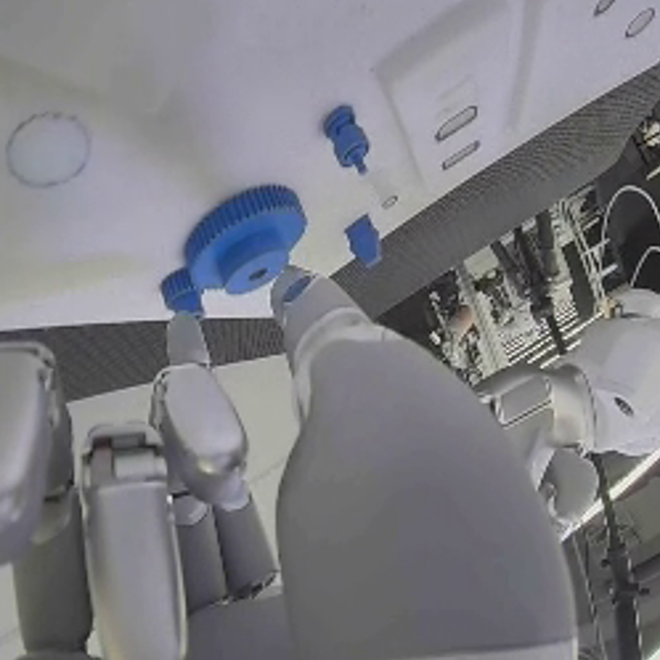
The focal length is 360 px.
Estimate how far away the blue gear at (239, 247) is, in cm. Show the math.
Physical size ~ 5.6 cm
Edges: (198, 288), (292, 195)
Size in the image = sqrt((292 - 198)**2 + (288 - 195)**2) = 132 px
Distance = focal length * physical size / size in the image = 360 * 5.6 / 132 = 15.3 cm
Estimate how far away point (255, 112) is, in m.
0.102
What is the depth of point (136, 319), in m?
0.190
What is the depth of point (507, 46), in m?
0.106
